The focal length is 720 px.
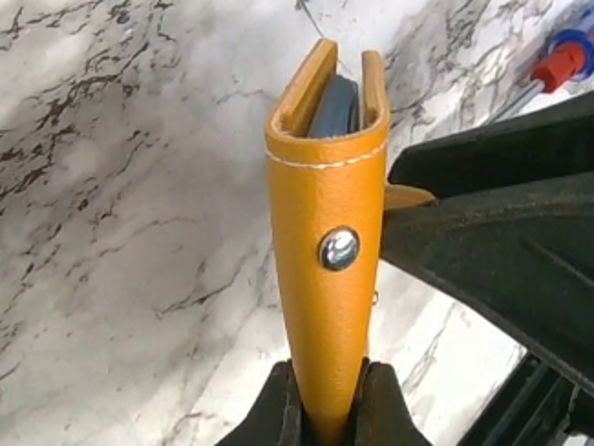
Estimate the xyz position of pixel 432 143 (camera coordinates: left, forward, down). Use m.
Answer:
(-0.037, 0.193, -0.021)

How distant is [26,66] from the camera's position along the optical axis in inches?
6.40

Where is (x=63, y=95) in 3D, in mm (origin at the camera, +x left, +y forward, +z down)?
(52, 170, -28)

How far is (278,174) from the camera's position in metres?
0.099

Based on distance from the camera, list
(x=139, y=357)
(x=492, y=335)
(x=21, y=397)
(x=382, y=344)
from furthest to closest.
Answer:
(x=492, y=335) > (x=382, y=344) > (x=139, y=357) > (x=21, y=397)

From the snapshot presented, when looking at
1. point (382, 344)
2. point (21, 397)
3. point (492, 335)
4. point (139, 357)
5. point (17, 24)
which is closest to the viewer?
point (17, 24)

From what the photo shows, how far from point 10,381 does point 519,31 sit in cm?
23.6

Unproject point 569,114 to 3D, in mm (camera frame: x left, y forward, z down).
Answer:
(-69, 179, -28)

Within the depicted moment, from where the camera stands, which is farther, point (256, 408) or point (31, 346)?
point (31, 346)

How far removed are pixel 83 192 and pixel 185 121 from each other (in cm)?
3.3

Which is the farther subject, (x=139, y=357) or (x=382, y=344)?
(x=382, y=344)

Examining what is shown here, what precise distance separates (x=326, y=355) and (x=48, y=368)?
0.102 metres

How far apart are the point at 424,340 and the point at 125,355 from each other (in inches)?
6.03

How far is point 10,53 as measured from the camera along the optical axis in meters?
0.160

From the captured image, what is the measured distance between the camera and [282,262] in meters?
0.106

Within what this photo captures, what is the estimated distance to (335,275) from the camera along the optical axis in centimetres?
10.2

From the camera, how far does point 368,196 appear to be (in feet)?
0.332

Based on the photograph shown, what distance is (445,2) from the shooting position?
0.852 feet

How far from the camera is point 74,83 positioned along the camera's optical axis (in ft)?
0.561

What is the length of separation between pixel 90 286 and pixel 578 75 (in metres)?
0.234

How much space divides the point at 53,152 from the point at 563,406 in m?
0.371

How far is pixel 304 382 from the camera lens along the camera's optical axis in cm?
11.2

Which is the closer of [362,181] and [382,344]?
[362,181]
